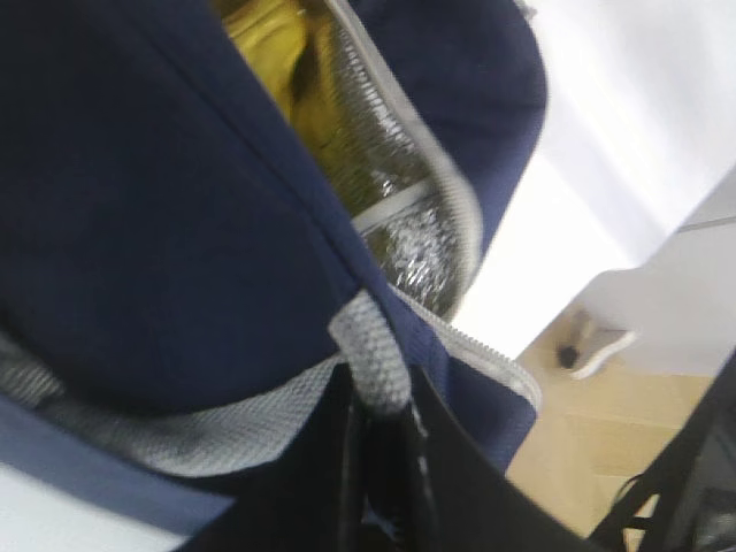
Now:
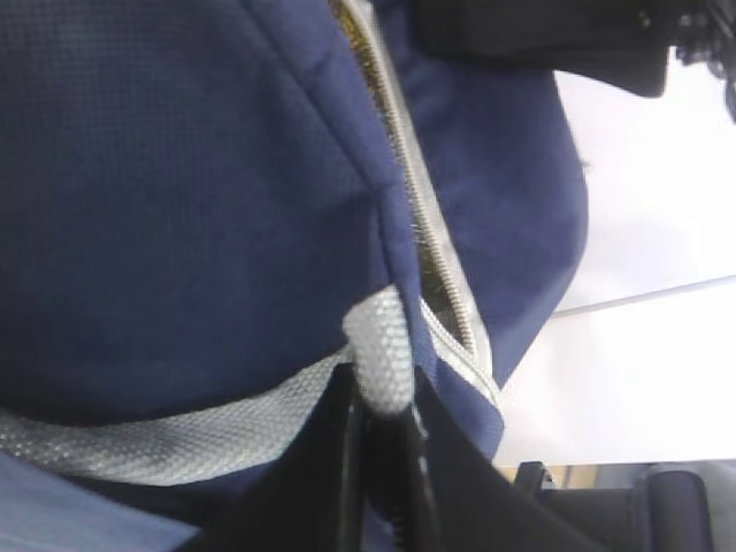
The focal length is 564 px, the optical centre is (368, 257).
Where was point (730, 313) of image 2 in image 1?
out of view
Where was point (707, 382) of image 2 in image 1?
out of view
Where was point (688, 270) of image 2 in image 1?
out of view
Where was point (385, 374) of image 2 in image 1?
moved
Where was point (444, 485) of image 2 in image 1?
on the gripper
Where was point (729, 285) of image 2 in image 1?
out of view
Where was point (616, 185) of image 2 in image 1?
out of view
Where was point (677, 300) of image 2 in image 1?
out of view
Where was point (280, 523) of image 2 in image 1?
on the gripper
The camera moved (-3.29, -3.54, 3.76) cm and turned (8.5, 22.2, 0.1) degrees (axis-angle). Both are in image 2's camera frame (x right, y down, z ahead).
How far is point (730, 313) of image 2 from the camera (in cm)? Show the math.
Same point in image 1: out of view, so can't triangulate
Depth by eye ≈ 78.0 cm
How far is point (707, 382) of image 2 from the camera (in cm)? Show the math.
Same point in image 1: out of view, so can't triangulate
Depth by eye ≈ 81.0 cm
